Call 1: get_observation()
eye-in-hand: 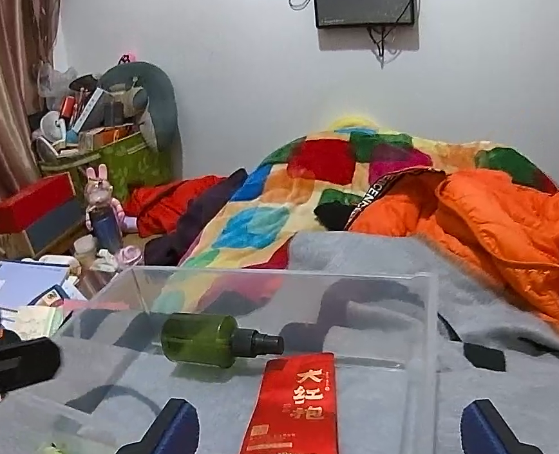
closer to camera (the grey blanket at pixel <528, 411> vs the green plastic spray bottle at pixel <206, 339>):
The grey blanket.
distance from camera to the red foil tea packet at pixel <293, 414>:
0.23m.
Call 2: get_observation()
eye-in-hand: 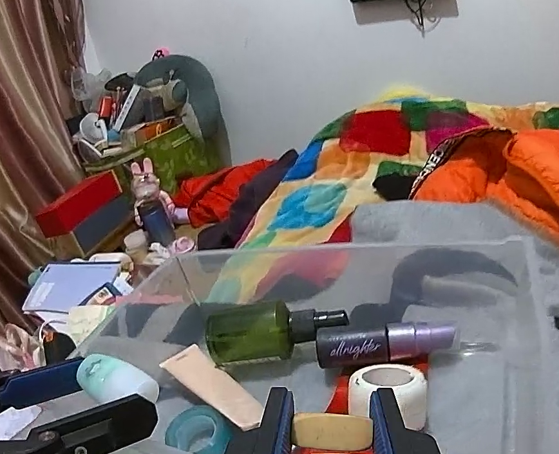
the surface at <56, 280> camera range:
0.92m.
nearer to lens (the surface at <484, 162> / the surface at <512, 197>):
The surface at <512, 197>.
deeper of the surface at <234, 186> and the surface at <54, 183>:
The surface at <54, 183>.
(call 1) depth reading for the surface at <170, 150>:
2.08m.
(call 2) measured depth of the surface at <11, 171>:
1.58m.
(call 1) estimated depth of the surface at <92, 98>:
1.79m.
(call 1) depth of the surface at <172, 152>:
2.08m.
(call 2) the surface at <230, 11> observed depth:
1.69m.
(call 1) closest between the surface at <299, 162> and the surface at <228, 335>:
The surface at <228, 335>.
